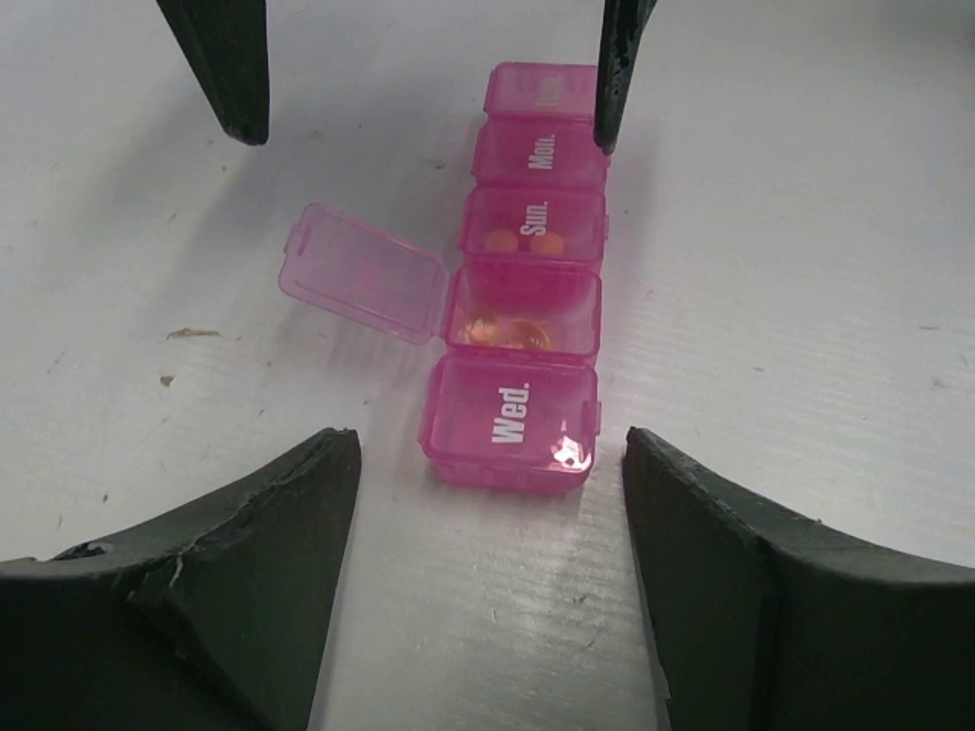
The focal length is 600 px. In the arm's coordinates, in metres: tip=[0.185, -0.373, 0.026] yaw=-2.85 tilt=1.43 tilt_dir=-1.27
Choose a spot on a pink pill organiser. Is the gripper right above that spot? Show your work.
Pink pill organiser: at (512, 418)
Going straight down, the gripper lands at: (488, 443)
Error right in the image ≈ 0.006 m
Error up in the image ≈ -0.001 m
Image right, in the arm's axes = (cos(yaw), sin(yaw)) = (cos(-2.85), sin(-2.85)) = (-0.958, -0.287)
Image up, in the arm's axes = (-sin(yaw), cos(yaw)) = (0.287, -0.958)
Move = error right * image right + error up * image up = 0.006 * (-0.958, -0.287) + (-0.001) * (0.287, -0.958) = (-0.006, -0.001) m
New position = tip + move = (0.185, -0.373) + (-0.006, -0.001) = (0.179, -0.374) m
Distance to move = sqrt((-0.006)^2 + (-0.001)^2) = 0.006 m
Lined up (within 0.02 m)? 0.006 < 0.02, so yes
